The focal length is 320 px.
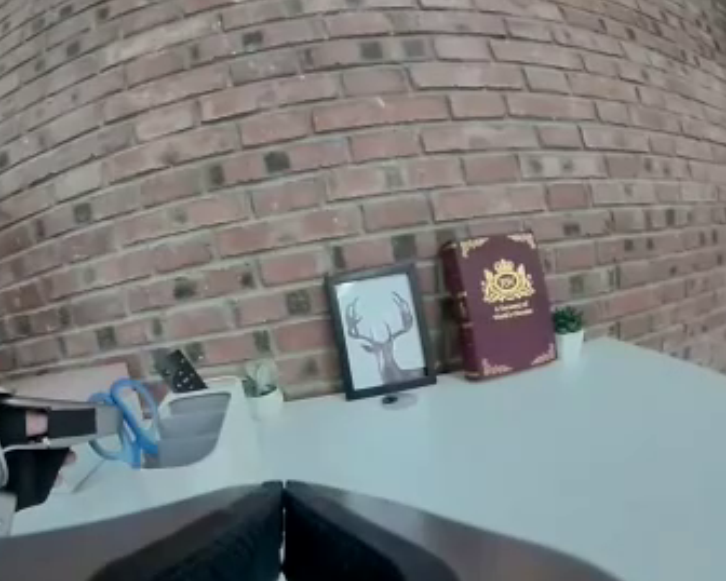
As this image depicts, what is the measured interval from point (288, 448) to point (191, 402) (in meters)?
0.142

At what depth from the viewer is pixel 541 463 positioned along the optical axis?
306mm

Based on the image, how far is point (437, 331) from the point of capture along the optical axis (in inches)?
22.63

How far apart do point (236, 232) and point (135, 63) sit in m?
0.386

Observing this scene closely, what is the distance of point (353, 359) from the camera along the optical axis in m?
0.519

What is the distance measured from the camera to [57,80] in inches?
16.14

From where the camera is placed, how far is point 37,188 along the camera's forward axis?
419 mm

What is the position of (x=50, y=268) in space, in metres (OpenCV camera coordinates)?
(-0.572, -0.057, 0.436)

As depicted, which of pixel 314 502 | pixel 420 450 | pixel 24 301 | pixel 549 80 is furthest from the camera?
pixel 549 80

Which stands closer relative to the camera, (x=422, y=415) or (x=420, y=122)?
(x=422, y=415)

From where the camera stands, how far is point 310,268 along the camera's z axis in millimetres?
535

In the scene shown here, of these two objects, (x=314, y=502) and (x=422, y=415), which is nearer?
(x=314, y=502)

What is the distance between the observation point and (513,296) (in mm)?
534

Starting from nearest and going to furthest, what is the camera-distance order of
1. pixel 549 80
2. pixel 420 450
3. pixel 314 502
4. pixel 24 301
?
pixel 314 502 < pixel 420 450 < pixel 24 301 < pixel 549 80

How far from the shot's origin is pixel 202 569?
5.0 cm

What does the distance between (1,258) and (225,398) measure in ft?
1.959

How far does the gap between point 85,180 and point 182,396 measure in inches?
17.74

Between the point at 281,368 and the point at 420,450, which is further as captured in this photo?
the point at 281,368

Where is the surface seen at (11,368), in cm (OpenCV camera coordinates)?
(-72.1, 14.8, 42.1)

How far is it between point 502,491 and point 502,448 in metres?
0.072

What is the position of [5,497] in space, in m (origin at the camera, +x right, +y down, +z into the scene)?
(-0.219, 0.130, 0.102)

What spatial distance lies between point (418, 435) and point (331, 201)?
37.6 centimetres

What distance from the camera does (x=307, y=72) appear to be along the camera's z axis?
51.1 cm
